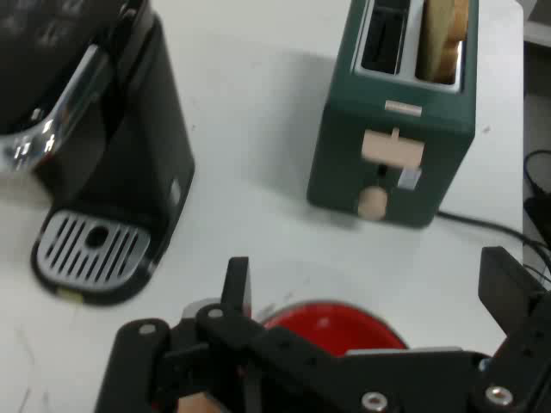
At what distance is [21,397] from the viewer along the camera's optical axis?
444 mm

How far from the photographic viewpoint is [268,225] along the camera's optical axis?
0.55 metres

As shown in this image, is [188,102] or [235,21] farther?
[235,21]

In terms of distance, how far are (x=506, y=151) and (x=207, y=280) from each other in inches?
15.15

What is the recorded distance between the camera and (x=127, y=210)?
1.677 feet

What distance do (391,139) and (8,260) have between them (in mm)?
380

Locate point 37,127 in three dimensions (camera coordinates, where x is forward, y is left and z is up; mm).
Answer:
(292, 133, 43)

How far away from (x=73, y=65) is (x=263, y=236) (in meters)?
0.27

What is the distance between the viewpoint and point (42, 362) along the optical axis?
1.512 ft

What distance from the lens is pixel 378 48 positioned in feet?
1.82

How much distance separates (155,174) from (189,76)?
0.25 meters

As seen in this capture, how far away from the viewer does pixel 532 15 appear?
62.35 inches

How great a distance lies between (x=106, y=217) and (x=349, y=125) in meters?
0.25

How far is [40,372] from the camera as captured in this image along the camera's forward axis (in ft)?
1.50

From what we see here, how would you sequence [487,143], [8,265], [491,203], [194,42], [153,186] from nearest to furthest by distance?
[153,186] < [8,265] < [491,203] < [487,143] < [194,42]

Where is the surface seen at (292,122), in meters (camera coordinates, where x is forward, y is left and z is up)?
(0.630, -0.020, 0.101)

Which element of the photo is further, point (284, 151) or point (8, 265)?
point (284, 151)

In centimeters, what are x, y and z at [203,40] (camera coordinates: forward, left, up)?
(70.3, 9.7, 22.3)

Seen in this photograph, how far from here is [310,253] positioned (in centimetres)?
53.3

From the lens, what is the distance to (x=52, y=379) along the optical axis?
1.486ft

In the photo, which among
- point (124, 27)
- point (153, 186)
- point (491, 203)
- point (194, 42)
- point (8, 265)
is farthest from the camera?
point (194, 42)

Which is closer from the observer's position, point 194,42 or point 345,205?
point 345,205

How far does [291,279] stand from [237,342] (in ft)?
1.31
